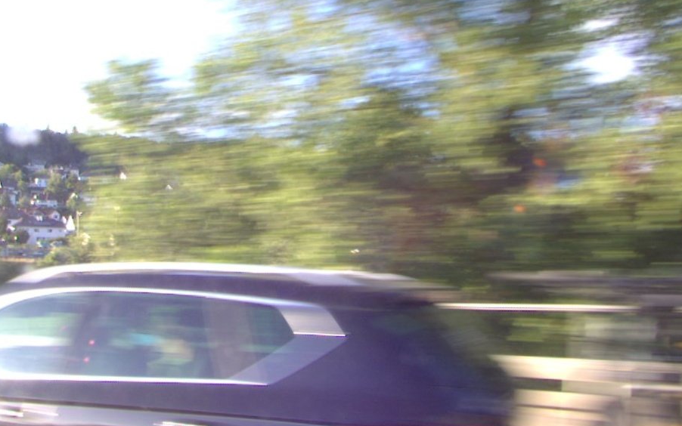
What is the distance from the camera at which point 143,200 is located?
1911 centimetres

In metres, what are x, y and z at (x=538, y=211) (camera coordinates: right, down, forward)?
(4.31, -0.01, 17.77)

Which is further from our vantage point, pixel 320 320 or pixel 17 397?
pixel 17 397

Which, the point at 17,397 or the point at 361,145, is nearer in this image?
the point at 17,397

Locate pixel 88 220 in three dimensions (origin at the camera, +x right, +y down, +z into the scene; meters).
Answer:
(-6.35, 0.14, 18.04)

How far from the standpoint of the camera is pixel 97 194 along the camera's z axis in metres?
18.0

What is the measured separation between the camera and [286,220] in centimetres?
1667

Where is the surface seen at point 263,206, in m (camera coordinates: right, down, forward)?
(-1.85, -0.16, 17.68)

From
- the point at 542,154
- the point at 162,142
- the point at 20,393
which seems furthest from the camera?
the point at 542,154

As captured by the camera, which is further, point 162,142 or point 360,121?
point 360,121

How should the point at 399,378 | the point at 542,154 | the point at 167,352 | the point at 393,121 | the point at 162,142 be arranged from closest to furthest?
1. the point at 399,378
2. the point at 167,352
3. the point at 162,142
4. the point at 542,154
5. the point at 393,121

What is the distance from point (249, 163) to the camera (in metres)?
17.4

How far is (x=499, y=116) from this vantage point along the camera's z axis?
21.8 m

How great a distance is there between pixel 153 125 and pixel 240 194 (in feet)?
8.71

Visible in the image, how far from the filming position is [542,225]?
2186 centimetres

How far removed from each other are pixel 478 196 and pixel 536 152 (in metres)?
1.99

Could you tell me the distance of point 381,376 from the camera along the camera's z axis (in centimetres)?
255

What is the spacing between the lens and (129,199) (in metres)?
17.8

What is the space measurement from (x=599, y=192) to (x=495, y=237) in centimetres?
229

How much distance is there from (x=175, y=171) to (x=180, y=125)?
113 centimetres

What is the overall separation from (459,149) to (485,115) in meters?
0.91

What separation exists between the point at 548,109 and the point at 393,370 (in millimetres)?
17586

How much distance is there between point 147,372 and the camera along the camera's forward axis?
2.95m
